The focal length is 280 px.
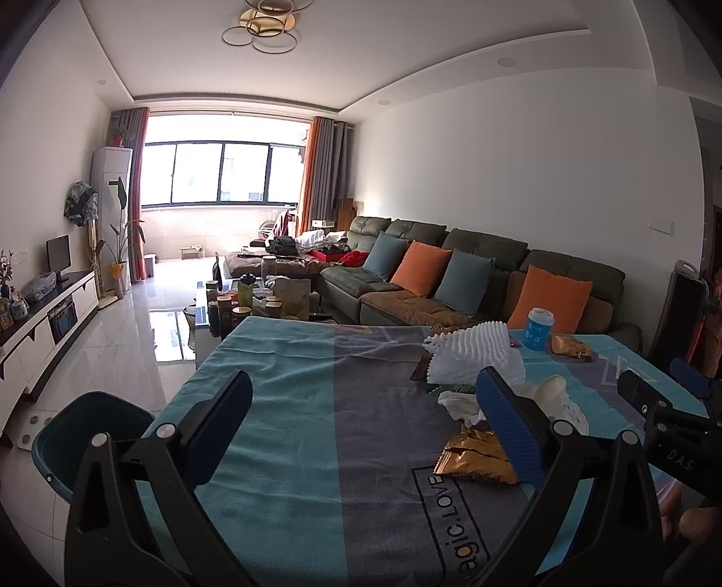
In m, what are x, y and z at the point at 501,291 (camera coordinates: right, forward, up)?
(0.870, 1.583, 0.005)

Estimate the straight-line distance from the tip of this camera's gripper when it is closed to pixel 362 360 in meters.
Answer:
0.281

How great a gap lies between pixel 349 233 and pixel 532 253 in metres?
2.268

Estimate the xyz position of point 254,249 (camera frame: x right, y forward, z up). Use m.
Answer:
(-1.344, 3.219, 0.531)

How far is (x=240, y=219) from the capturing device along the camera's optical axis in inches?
171.67

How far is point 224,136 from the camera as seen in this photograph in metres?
3.714

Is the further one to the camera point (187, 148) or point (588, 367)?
point (187, 148)

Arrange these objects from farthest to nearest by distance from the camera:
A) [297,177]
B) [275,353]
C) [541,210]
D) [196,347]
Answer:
[297,177], [541,210], [196,347], [275,353]

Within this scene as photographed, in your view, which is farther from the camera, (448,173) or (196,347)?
(448,173)

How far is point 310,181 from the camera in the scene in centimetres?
373.3

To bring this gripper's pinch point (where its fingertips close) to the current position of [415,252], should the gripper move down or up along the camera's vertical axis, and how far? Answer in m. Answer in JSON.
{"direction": "up", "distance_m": 0.340}

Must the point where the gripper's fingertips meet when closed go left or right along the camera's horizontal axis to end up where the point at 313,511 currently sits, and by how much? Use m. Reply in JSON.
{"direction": "left", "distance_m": 0.037}

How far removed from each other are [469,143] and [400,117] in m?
1.224

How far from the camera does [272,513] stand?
0.151m

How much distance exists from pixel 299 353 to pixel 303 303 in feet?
2.825

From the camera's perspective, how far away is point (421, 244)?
2.112 m

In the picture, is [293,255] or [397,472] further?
[293,255]

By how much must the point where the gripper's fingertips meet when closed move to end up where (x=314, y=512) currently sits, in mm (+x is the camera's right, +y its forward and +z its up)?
(-37, 29, -134)

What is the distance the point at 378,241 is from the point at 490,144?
1.374 metres

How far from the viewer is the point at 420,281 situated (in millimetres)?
1995

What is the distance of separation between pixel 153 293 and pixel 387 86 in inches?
138.98

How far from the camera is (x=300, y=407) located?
28.6 cm

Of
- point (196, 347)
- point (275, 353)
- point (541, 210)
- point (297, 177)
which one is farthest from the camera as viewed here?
point (297, 177)

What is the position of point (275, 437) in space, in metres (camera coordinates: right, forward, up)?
(-0.086, 0.234, -0.143)

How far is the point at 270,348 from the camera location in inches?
15.86

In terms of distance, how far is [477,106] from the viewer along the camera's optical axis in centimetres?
193.9

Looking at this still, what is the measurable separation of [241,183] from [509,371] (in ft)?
15.873
